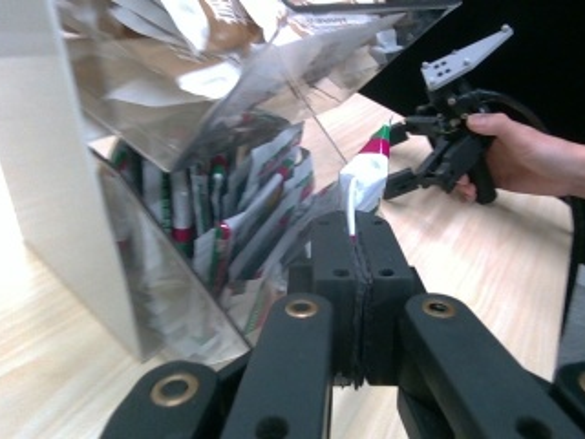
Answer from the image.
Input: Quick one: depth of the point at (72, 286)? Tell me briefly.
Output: Roughly 0.240 metres from the viewpoint.
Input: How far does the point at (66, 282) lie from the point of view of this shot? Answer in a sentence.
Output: I'd say 0.244 metres.
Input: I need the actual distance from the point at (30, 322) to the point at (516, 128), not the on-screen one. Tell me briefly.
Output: Around 0.397 metres, point to point.
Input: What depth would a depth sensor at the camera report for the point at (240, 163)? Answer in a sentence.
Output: The depth is 0.185 metres.
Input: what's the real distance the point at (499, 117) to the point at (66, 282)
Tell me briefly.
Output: 0.364 metres
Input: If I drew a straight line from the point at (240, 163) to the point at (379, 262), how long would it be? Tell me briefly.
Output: Around 0.114 metres, point to point.
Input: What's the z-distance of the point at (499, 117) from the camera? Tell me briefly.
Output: Roughly 0.349 metres from the viewpoint.
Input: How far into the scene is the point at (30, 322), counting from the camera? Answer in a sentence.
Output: The point at (30, 322) sits about 0.226 metres away.
